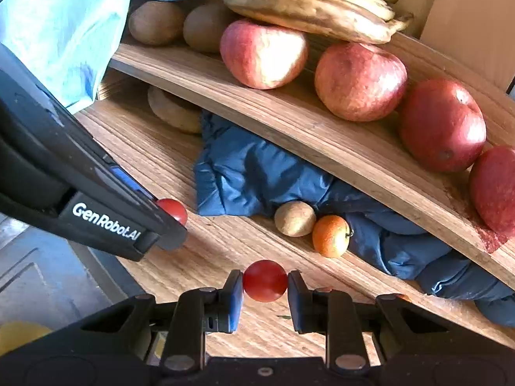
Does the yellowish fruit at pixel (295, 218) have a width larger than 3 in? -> No
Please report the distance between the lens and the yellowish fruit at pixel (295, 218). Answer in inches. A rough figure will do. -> 8 in
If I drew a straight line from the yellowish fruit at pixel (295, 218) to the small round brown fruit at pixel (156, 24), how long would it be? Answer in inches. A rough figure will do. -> 9 in
